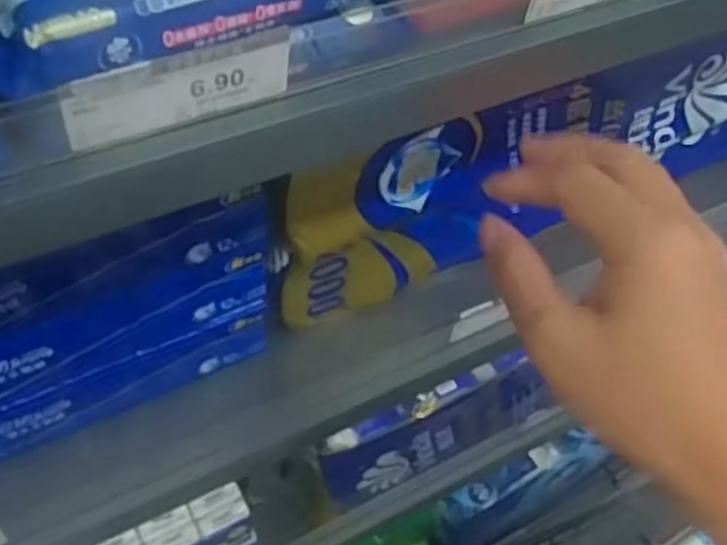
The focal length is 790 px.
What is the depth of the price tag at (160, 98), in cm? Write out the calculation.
Opposite edges: (62, 121), (290, 59)
True size: about 10.1 cm
Size in pixels = sqrt((290 - 62)^2 + (121 - 59)^2) = 236 px
Depth = focal length * true size / size in pixels = 790 * 10.1 / 236 = 33.8 cm
